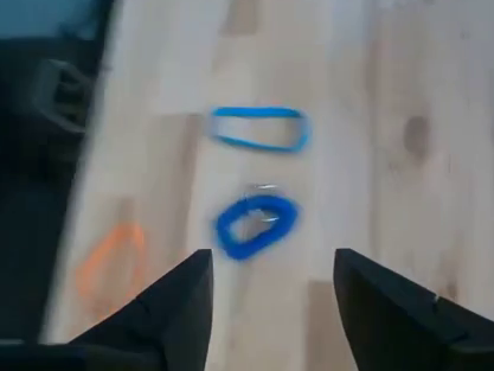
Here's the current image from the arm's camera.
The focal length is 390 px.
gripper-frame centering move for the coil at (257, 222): left 0.1 in / down 2.1 in
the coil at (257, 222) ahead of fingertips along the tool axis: 5.8 in
